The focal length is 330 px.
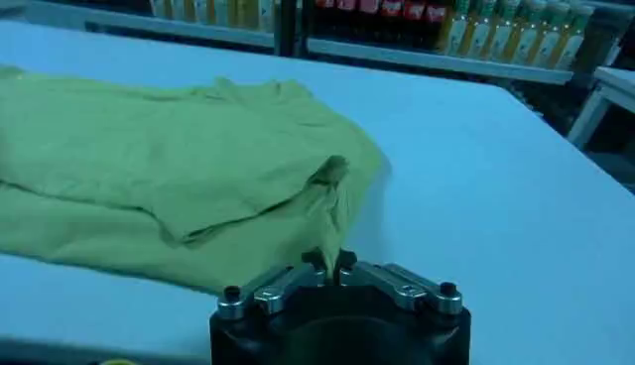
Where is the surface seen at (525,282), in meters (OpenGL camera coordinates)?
(0.131, -0.060, -0.209)

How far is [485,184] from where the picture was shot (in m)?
0.308

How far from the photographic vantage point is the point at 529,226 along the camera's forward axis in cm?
25.9

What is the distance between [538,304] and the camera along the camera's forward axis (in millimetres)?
194

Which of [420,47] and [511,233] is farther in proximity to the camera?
[420,47]

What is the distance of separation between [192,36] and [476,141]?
943 mm

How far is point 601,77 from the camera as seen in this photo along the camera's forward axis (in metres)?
0.834

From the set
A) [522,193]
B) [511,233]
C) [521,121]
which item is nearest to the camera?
[511,233]

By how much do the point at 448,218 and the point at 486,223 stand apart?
2.9cm

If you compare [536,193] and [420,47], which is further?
[420,47]

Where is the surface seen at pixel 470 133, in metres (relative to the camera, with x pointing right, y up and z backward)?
(0.188, 0.070, -0.411)

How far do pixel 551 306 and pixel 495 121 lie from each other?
32.0 centimetres

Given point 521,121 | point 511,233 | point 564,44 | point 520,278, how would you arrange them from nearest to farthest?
1. point 520,278
2. point 511,233
3. point 521,121
4. point 564,44

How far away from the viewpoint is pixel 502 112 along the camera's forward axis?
19.03 inches

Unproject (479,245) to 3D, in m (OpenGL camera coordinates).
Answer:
(0.115, -0.041, -0.237)

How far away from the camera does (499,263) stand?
22.2 centimetres

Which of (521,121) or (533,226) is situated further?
(521,121)

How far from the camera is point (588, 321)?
0.187 meters

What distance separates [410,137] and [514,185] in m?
0.126

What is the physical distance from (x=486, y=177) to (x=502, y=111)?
0.225 metres

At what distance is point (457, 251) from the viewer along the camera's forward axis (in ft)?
0.753

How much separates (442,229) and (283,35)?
0.895 metres

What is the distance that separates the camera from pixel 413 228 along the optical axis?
24.8cm
